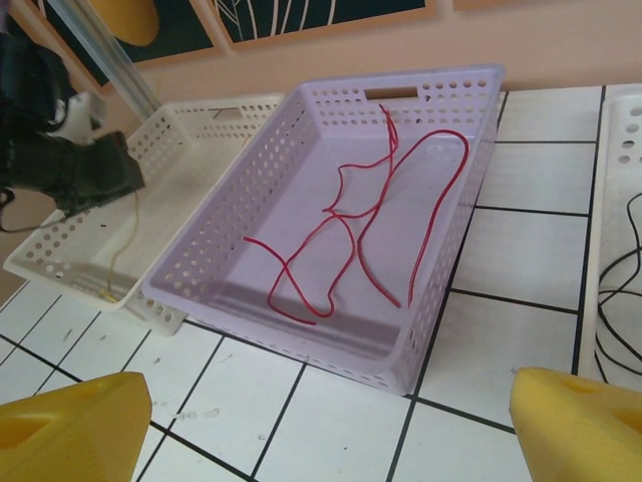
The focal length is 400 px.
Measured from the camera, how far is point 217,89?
714mm

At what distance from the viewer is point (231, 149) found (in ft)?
2.060

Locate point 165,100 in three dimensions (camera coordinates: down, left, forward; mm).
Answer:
(-292, 315, 798)

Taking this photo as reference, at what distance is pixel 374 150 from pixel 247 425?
13.65 inches

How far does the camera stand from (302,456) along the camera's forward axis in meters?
0.301

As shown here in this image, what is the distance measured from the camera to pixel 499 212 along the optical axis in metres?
0.380

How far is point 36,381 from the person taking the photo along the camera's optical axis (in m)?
0.453

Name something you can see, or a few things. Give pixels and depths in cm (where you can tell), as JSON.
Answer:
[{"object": "lilac basket", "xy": [252, 201], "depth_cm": 45.9}, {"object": "thin yellow cable", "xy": [115, 252]}, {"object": "black cable", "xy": [617, 290]}]

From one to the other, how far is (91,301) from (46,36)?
543mm

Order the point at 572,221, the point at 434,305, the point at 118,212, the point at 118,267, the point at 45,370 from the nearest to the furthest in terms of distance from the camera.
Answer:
the point at 434,305 < the point at 572,221 < the point at 45,370 < the point at 118,267 < the point at 118,212

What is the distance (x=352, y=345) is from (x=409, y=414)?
2.92 inches

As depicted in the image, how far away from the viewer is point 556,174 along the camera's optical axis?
385 mm

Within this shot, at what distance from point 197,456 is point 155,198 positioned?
1.344 feet

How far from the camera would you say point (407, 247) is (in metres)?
0.389

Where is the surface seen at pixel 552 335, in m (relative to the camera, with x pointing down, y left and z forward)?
(0.068, -0.173, 0.294)

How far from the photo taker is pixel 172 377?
391 mm

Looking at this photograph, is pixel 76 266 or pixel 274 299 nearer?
pixel 274 299
